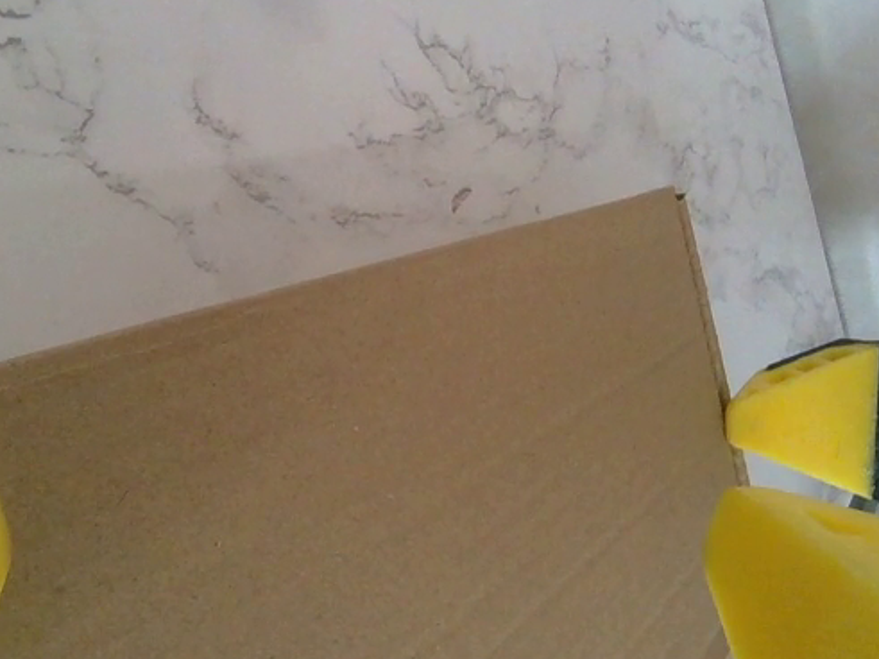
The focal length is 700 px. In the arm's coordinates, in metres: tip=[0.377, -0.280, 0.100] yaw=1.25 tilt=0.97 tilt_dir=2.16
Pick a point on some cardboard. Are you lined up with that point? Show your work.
Cardboard: pixel (400, 495)
Where the gripper would land if it went straight down: (176, 496)
Offset right in the image ≈ 0.055 m
Offset up in the image ≈ -0.001 m
Image right, in the arm's axes = (cos(yaw), sin(yaw)) = (cos(1.25), sin(1.25)) = (0.315, 0.949)
Image up, in the arm's axes = (-sin(yaw), cos(yaw)) = (-0.949, 0.315)
Move = offset right × image right + offset up × image up = 0.055 × (0.315, 0.949) + (-0.001) × (-0.949, 0.315) = (0.018, 0.052) m
New position = tip + move = (0.377, -0.280) + (0.018, 0.052) = (0.395, -0.228) m
Distance to move = √(0.018² + 0.052²) = 0.055 m
Lined up (within 0.02 m)? 0.055 ≥ 0.02, so no
